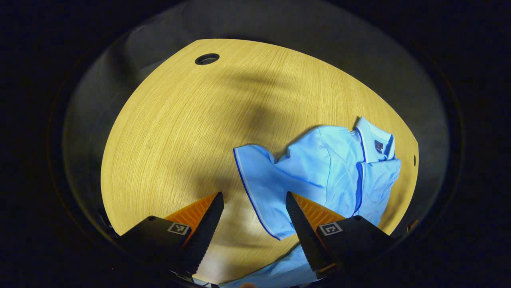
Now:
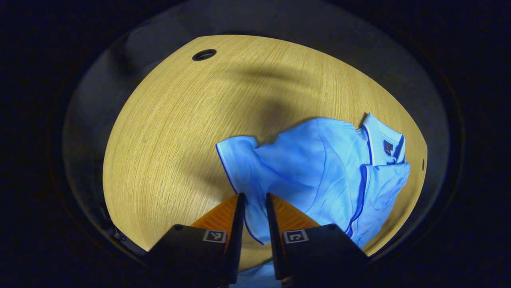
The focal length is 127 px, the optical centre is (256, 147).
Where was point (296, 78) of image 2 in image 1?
[297, 85]
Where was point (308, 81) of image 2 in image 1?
[308, 89]
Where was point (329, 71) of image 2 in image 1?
[325, 78]
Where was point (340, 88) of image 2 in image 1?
[336, 95]
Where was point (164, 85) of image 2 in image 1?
[166, 88]
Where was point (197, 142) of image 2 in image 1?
[209, 147]
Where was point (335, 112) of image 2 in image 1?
[332, 117]
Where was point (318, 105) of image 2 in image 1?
[318, 111]
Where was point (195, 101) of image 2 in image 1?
[204, 106]
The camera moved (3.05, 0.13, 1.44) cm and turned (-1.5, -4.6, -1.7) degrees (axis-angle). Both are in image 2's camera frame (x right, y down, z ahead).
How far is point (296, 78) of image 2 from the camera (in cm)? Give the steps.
Match in image 1: (297, 85)
Lens distortion: too large to triangulate
Estimated depth ≈ 18.8 cm
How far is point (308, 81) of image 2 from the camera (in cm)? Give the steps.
Match in image 1: (308, 89)
Lens distortion: too large to triangulate
Estimated depth ≈ 18.6 cm
